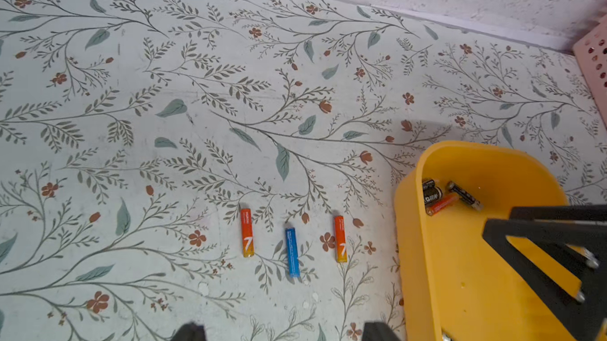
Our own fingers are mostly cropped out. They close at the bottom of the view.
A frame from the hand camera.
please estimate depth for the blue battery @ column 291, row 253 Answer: Roughly 28.2 centimetres.
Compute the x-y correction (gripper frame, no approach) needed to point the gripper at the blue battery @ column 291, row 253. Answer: Left 0.2 centimetres, down 10.6 centimetres.
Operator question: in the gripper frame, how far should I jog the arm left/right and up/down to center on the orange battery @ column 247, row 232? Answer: Left 4.2 centimetres, down 8.8 centimetres.
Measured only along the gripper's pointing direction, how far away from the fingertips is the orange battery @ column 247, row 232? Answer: Roughly 16.3 centimetres.
